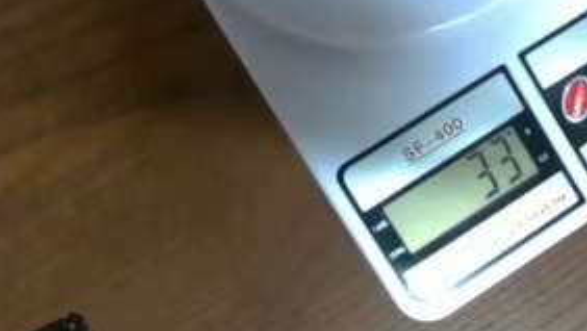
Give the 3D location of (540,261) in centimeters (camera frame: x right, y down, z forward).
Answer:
(8.8, 3.5, 23.2)

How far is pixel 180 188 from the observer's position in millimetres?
250

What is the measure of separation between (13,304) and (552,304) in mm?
186

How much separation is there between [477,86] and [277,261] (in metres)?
0.092

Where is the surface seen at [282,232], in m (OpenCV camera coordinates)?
(-0.003, 0.023, 0.244)

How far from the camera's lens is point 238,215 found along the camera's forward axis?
246 mm

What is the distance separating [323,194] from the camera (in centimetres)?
24.3

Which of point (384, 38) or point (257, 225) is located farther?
point (257, 225)

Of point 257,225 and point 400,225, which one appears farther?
point 257,225

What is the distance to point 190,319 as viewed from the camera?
0.246 metres

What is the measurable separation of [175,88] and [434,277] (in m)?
0.113

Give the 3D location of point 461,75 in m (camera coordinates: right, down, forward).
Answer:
(0.056, -0.030, 0.218)

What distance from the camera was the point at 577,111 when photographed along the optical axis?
0.710 ft

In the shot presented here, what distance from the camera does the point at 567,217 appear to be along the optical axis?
218 millimetres

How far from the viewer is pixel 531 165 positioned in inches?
8.58

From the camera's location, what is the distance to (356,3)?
0.682 feet

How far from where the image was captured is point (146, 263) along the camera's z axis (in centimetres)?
24.9

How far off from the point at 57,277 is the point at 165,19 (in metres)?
0.097

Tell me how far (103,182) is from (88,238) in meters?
0.020

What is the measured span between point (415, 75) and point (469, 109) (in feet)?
0.069

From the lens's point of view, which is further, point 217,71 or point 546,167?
point 217,71
